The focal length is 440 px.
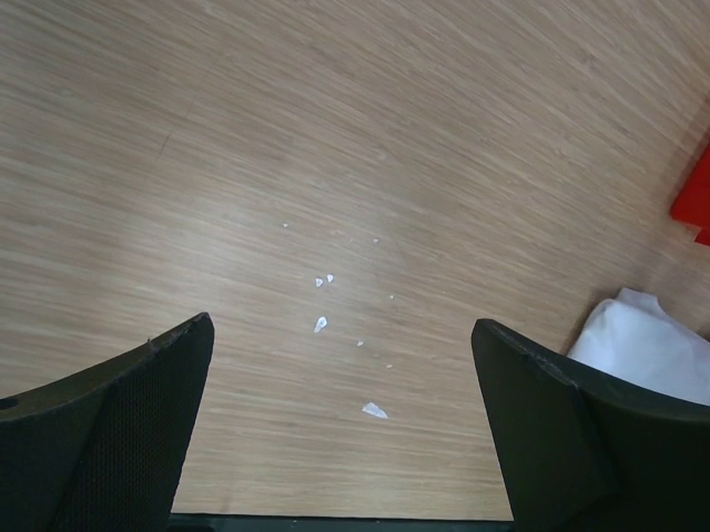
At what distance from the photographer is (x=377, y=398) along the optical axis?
44.7cm

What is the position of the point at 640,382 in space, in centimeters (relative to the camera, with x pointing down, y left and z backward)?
(14.2, -35.3, -53.5)

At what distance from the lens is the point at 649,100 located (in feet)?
1.428

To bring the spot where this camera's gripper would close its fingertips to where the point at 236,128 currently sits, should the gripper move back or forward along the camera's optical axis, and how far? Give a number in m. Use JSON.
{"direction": "forward", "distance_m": 0.163}

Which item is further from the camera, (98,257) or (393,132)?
(393,132)

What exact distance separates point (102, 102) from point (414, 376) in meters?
0.360

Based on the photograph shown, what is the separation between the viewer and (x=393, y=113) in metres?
0.349

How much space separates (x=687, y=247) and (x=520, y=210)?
0.905 ft

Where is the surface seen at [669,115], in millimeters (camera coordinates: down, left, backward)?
(-160, -328, -451)

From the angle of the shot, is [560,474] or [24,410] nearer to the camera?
[24,410]

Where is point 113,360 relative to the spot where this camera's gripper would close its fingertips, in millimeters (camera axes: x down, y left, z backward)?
(3, 53, 48)

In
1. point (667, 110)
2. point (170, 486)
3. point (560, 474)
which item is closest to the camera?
point (560, 474)

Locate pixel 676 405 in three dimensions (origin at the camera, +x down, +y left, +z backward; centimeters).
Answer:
(2.2, -5.2, -7.0)

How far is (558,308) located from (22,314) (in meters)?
0.505

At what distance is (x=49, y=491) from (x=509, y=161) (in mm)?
409

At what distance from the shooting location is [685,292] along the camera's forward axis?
568 mm

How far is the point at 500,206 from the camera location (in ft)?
1.367

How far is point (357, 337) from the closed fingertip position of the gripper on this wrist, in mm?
267

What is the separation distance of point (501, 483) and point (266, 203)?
49.0 centimetres

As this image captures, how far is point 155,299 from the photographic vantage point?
334 mm

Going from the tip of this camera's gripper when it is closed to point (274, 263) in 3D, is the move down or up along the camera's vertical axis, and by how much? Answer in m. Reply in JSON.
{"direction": "up", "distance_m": 0.023}

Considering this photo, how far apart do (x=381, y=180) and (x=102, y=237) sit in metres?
0.215

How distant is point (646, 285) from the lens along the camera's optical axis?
0.536 meters

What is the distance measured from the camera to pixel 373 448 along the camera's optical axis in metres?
0.470

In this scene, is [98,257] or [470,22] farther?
[470,22]

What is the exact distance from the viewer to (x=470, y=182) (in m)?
0.396

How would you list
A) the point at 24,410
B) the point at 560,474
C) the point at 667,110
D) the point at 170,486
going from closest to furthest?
the point at 24,410 → the point at 560,474 → the point at 170,486 → the point at 667,110
